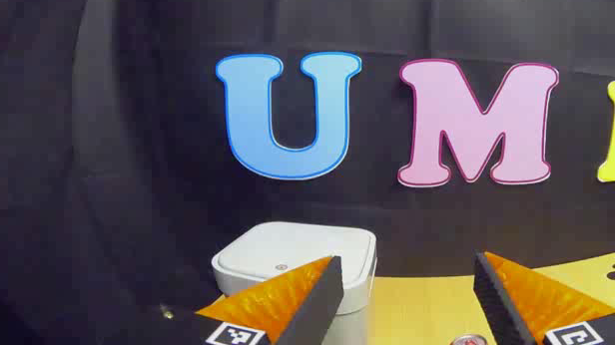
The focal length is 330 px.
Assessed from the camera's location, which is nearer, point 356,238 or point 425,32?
point 356,238

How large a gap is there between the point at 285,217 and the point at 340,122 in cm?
30.6

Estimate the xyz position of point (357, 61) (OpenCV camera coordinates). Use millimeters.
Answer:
(100, -268, 637)

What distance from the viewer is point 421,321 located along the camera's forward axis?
2.077 feet

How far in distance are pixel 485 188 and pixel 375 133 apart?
29.1 centimetres

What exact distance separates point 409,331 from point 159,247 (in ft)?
2.408

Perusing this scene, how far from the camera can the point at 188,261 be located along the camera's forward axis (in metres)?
0.915

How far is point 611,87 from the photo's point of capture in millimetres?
467

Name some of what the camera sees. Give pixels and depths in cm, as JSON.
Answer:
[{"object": "white desktop garbage bin", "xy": [349, 335], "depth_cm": 39.2}]

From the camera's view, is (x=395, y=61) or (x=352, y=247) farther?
(x=395, y=61)

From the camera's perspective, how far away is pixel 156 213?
2.910ft

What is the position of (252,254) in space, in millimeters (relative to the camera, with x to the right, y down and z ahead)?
(-87, 137, 456)

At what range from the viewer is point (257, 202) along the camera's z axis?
0.801 m

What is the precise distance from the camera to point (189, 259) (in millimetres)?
913

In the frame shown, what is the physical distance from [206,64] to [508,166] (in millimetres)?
769

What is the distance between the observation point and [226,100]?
0.740 meters

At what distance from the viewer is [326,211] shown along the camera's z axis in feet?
2.504
